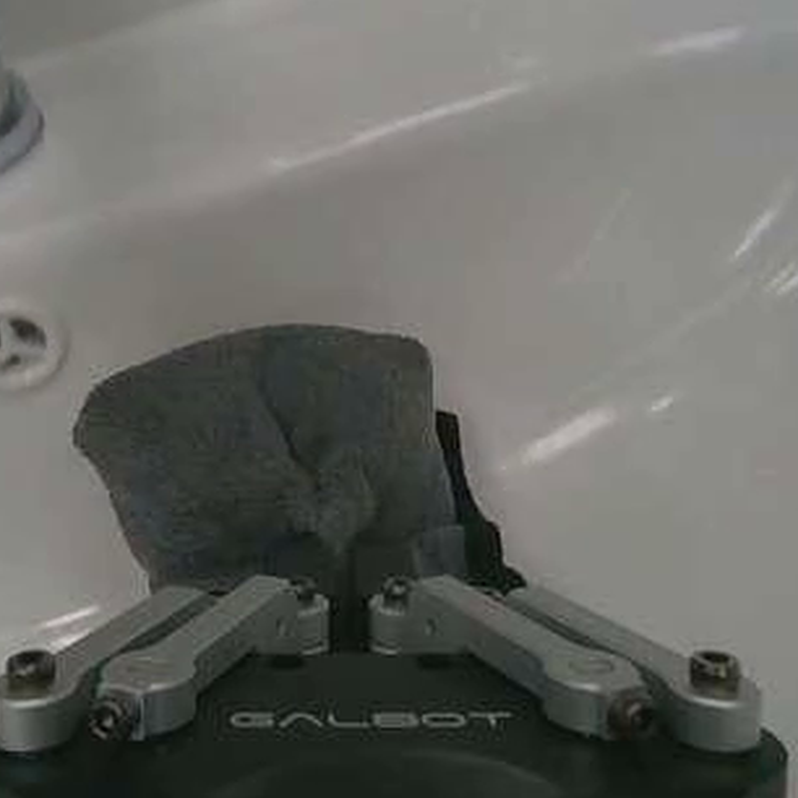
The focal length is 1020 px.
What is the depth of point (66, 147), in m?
0.277
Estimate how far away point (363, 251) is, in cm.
26.5
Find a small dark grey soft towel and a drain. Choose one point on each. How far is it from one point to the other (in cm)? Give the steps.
Small dark grey soft towel: pixel (254, 452), depth: about 21.4 cm
Drain: pixel (16, 348), depth: about 25.6 cm
Offset across the image: about 6.4 cm
Depth offset = 25.6 - 21.4 = 4.2 cm
Straight-line distance = sqrt(offset across the image^2 + depth offset^2) = sqrt(6.4^2 + 4.2^2) = 7.7 cm
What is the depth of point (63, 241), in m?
0.253
